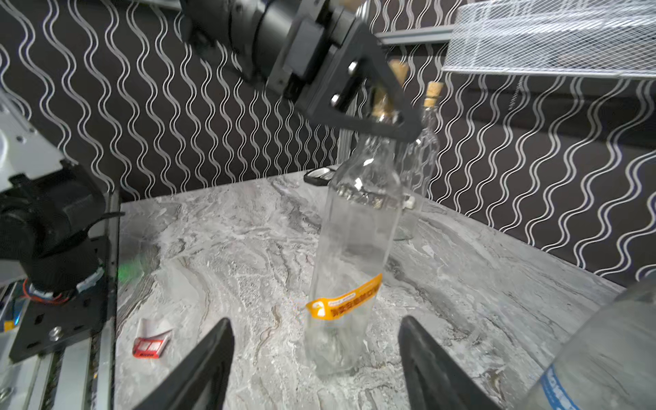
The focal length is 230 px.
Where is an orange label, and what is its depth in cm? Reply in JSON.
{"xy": [326, 309], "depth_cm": 20.6}
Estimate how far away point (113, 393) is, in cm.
21.9
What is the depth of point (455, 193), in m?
0.649
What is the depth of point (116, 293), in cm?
31.4
